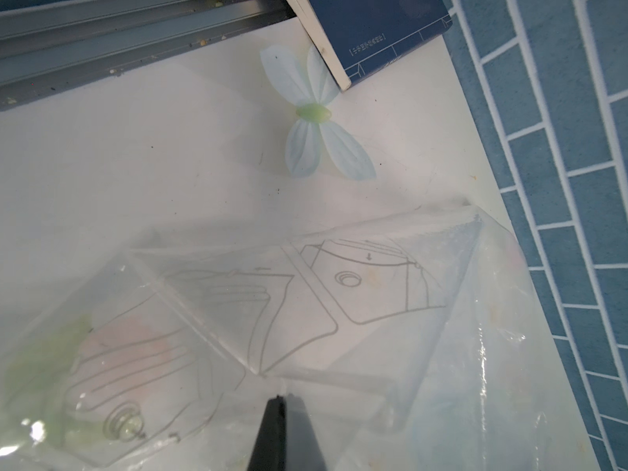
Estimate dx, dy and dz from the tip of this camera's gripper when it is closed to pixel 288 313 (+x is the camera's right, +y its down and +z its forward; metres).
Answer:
(-0.007, -0.005, 0.079)

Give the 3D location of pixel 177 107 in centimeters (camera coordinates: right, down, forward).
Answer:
(-7.8, -6.8, 14.4)

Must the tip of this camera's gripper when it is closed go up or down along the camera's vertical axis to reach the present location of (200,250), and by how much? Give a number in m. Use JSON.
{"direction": "up", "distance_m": 0.045}

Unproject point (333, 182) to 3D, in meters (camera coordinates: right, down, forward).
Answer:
(0.013, -0.037, 0.204)

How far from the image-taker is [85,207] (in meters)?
0.113

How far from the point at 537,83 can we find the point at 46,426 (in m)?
0.447

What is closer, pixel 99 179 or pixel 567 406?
pixel 99 179

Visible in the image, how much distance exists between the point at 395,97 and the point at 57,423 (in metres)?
0.314

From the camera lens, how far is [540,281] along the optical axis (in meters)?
0.409

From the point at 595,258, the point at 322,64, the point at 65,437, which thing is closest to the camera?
the point at 65,437

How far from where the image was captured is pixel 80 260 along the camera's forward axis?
0.109 meters

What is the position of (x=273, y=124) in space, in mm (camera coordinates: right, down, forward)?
(-29, -70, 179)

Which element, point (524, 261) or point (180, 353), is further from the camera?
point (524, 261)

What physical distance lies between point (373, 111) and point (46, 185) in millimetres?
230

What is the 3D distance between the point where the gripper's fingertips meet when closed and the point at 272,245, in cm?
9.1

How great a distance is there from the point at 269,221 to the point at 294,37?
13.2 centimetres

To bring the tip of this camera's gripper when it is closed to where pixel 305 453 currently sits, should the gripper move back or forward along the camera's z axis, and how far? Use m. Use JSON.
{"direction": "back", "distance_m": 0.029}

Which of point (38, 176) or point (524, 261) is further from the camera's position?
point (524, 261)

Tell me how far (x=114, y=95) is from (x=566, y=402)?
650 millimetres

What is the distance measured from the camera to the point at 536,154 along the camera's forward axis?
1.083ft

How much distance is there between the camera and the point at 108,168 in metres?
0.121

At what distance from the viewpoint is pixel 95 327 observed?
10.9cm

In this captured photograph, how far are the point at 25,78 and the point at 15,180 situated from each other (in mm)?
49

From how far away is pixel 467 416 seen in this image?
27.5 centimetres

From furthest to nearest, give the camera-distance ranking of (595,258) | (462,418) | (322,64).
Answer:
(595,258), (462,418), (322,64)

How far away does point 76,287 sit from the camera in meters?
0.107

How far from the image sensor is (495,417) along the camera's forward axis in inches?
12.09
